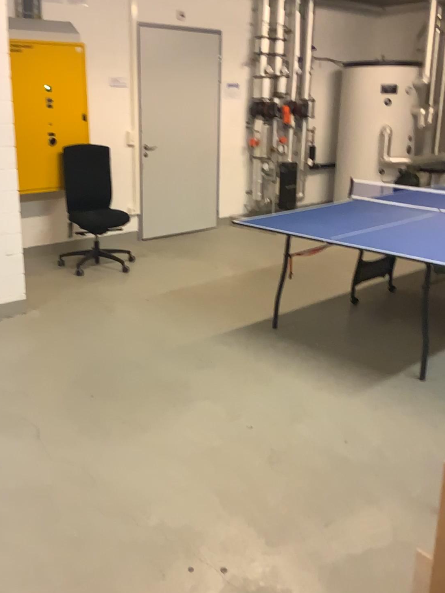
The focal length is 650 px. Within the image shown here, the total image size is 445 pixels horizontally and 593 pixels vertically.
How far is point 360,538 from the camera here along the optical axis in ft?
7.87

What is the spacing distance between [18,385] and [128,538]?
56.8 inches

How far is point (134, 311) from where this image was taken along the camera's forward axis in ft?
15.5

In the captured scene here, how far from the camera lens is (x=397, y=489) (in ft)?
8.83

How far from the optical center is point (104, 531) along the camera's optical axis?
2.39 metres

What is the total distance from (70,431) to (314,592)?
1421 millimetres

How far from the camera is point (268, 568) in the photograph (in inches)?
88.0

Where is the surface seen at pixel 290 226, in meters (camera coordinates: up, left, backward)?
(0.44, -0.43, -4.07)

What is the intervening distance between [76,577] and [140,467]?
67cm

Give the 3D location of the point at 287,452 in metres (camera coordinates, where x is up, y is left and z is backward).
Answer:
(-0.70, -0.29, -2.95)

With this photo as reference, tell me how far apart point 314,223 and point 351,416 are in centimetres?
136

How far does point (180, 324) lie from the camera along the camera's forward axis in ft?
14.9

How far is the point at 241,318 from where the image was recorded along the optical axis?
4674mm

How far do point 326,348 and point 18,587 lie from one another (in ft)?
8.26

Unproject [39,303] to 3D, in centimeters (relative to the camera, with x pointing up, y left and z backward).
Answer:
(-5, 137, -482)

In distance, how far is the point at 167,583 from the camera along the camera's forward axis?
2.15 meters

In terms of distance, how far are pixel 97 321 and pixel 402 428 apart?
2.25 metres

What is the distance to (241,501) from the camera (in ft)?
8.51
